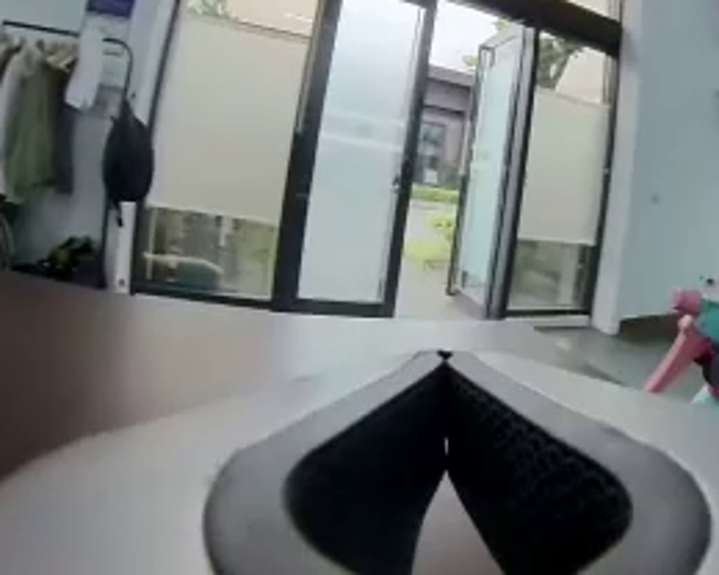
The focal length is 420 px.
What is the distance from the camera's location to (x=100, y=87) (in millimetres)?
2012

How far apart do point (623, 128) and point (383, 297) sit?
2.376 metres

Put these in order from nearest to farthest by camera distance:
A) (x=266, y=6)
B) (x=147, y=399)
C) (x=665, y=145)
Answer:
(x=147, y=399) → (x=266, y=6) → (x=665, y=145)

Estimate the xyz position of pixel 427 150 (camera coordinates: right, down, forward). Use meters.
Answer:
(0.508, -1.043, 3.075)

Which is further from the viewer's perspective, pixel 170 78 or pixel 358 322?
pixel 170 78

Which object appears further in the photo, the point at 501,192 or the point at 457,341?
the point at 501,192

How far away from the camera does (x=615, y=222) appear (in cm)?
300.3

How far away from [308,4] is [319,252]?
1.674 metres

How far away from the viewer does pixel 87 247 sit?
83.99 inches

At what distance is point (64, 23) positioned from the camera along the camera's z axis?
186.9cm

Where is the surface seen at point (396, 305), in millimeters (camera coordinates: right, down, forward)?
(277, 141, 3249)

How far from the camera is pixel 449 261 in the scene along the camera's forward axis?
3.578 meters

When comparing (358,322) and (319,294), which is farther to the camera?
(319,294)

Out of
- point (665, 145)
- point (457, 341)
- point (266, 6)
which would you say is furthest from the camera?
point (665, 145)

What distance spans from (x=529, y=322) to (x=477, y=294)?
47.3 cm

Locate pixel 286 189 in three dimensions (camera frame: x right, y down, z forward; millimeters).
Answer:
(-481, -610, 2662)

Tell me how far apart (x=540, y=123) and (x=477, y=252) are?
3.862 ft

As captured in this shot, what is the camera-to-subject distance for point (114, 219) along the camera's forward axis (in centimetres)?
212.5

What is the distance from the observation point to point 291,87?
2496 mm

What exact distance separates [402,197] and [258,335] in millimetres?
2190

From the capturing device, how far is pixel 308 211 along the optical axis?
2.751 m

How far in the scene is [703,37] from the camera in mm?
2532

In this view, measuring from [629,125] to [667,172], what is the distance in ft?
1.883
